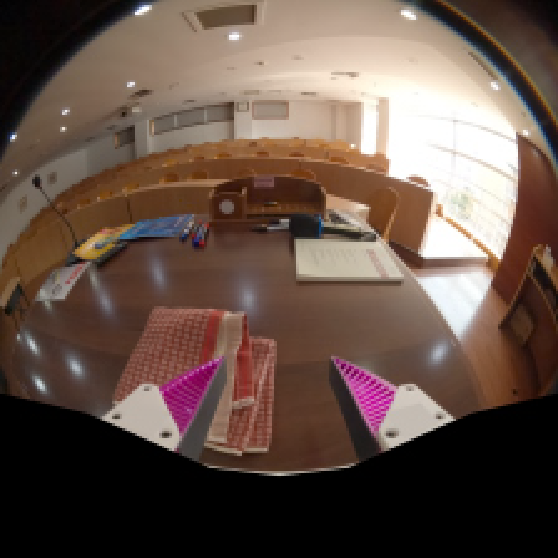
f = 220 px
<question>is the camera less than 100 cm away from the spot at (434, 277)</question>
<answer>Nope</answer>
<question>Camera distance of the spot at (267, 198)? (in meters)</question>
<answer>About 0.772 m</answer>
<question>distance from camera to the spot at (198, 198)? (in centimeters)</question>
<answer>About 213.5 cm</answer>
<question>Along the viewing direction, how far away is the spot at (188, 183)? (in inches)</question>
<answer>About 89.9 in</answer>
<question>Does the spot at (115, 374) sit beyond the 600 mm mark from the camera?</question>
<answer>Nope</answer>
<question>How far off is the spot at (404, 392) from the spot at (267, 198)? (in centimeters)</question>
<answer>About 77.9 cm</answer>
